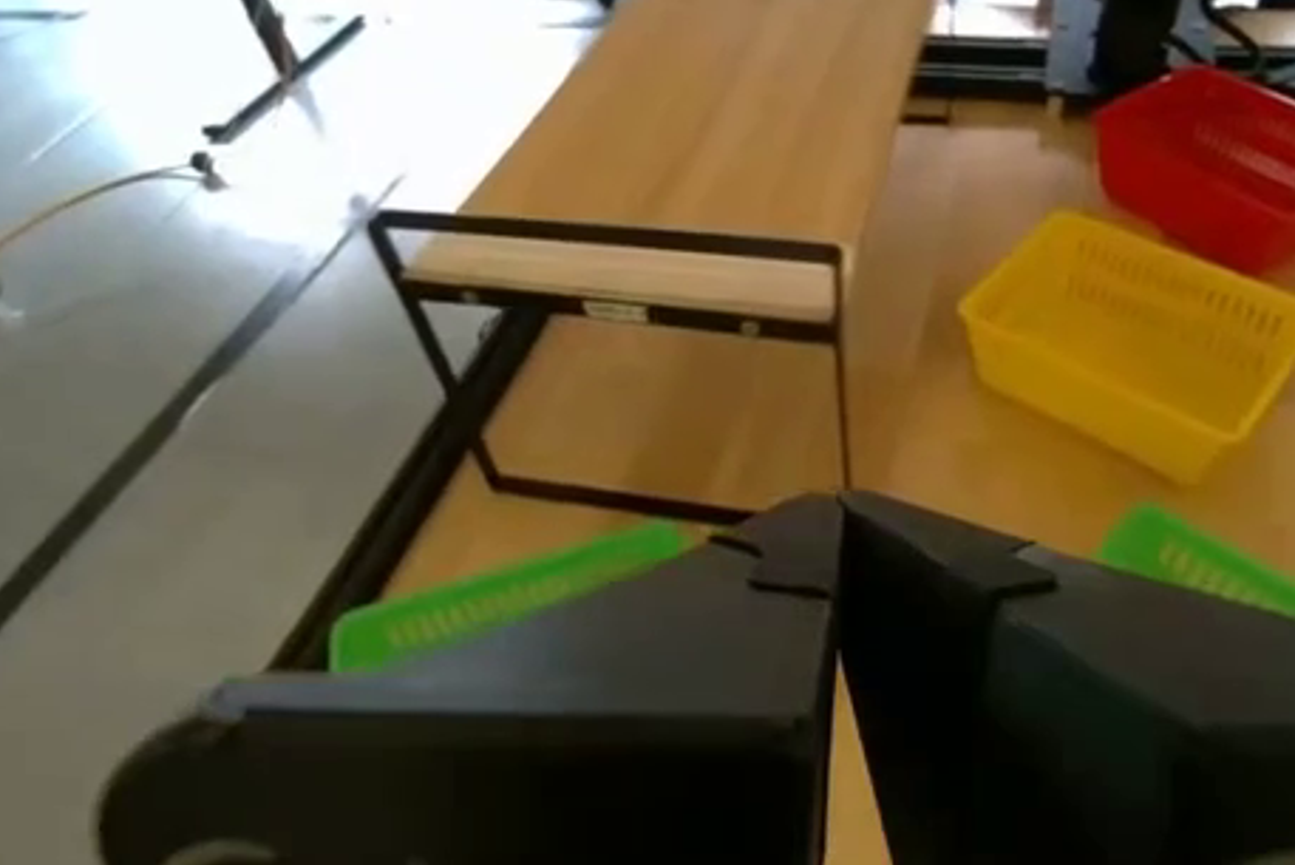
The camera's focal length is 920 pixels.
Of the red basket located at (1239, 148) and the green basket located at (389, 631), which is a longer way from the camera? I'd go with the red basket.
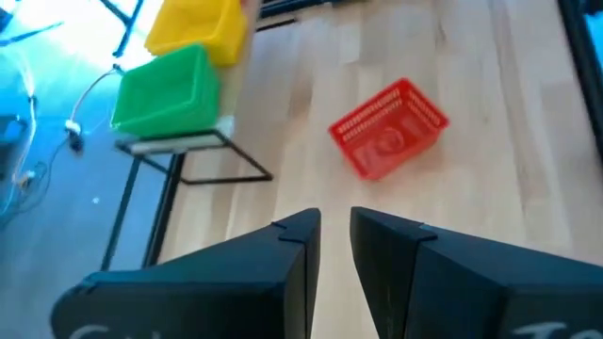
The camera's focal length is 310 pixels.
Of the red basket located at (392, 127) and the green basket located at (181, 108), which is a longer way from the camera? I'd go with the red basket.
